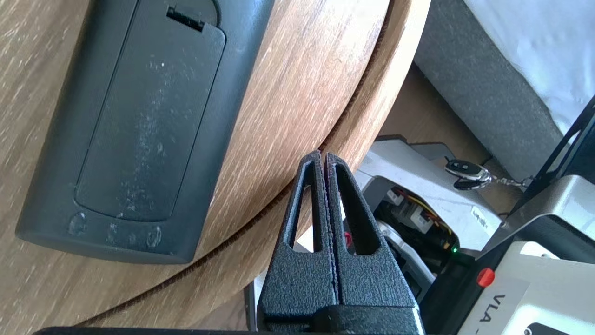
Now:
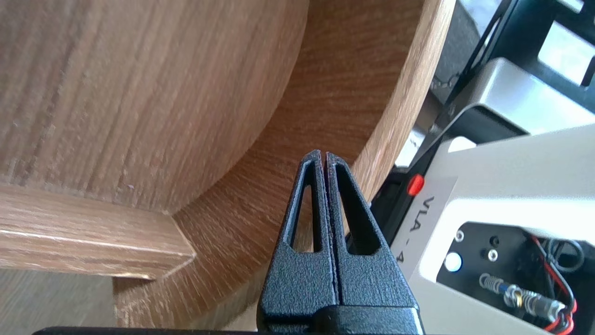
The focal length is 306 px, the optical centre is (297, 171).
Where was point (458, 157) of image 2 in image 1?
[531, 263]
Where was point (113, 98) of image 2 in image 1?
hidden
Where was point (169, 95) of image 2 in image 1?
hidden
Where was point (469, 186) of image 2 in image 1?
[541, 295]
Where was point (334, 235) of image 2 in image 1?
on the gripper
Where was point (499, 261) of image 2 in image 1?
out of view
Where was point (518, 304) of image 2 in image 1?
out of view
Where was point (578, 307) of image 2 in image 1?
out of view
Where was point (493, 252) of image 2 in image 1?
out of view
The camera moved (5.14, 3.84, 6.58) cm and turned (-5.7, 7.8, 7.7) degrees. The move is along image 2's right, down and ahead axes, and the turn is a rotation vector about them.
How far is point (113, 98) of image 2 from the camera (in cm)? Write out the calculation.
Same point in image 1: hidden, so can't triangulate
Estimated depth ≈ 15.4 cm
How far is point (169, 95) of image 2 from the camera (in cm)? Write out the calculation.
Same point in image 1: hidden, so can't triangulate
Estimated depth ≈ 16.8 cm
